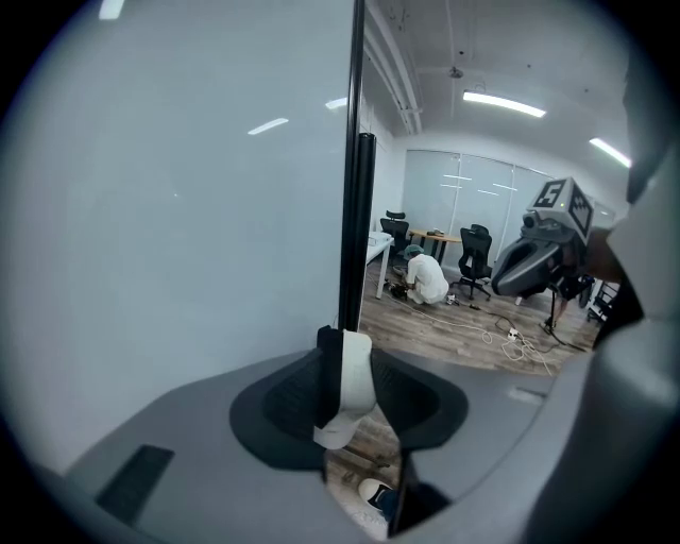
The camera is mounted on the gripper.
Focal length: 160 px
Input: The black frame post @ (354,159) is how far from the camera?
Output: 5.1 inches or so.
